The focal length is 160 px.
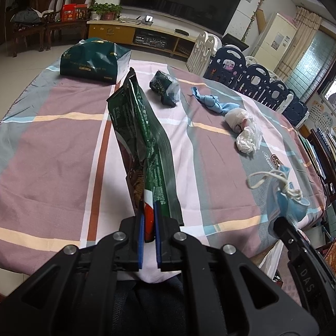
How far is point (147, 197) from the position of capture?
97mm

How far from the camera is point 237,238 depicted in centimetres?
20.8

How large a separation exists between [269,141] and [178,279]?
0.464 metres

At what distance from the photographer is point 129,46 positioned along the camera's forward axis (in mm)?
1685

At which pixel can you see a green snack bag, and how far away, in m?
[144,134], 0.108 m

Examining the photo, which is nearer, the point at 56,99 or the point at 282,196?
the point at 282,196

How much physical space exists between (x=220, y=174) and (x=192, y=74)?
39.7 cm

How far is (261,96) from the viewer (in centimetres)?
150.1

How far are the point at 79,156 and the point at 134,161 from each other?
12.5 cm

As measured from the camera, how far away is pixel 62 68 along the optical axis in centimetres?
26.0

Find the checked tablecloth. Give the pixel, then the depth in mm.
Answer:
(51,160), 174 mm

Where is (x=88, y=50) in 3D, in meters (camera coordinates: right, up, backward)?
(-0.167, 0.263, -0.249)

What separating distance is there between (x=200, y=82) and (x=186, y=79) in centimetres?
4.9

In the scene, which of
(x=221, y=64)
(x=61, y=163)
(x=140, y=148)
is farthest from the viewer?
(x=221, y=64)

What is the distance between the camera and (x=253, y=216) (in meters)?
0.242

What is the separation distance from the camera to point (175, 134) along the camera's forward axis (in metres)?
0.280

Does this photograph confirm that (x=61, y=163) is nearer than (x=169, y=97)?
Yes

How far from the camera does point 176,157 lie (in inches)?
9.84

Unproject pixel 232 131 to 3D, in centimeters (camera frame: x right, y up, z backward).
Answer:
(15.8, 8.8, -35.9)
